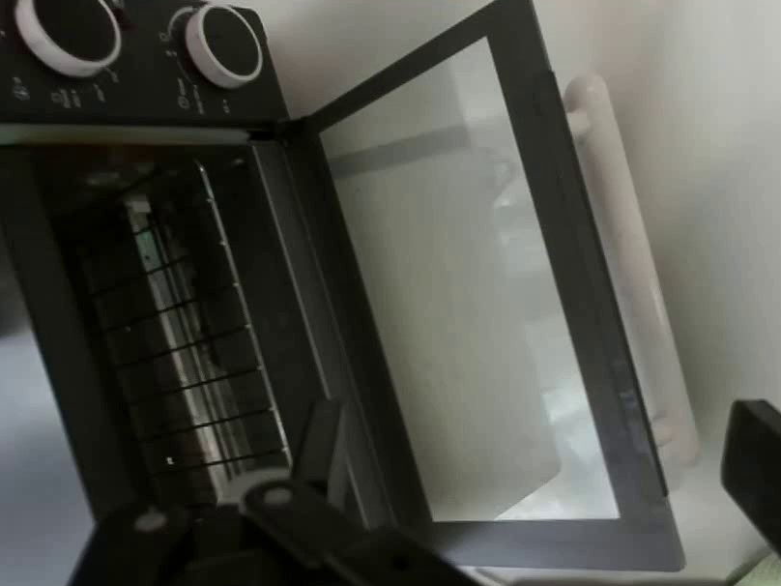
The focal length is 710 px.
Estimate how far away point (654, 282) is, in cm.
35.2
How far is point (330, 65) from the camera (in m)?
0.455
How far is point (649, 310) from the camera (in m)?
0.353
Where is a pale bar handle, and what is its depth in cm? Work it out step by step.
Pixel: (633, 263)
Edge pixels: (581, 78), (685, 467)
Size in the image = sqrt((685 - 581)^2 + (467 - 78)^2) = 403 px
Actual size: about 20.2 cm
Depth = focal length * actual size / size in the image = 710 * 20.2 / 403 = 35.6 cm
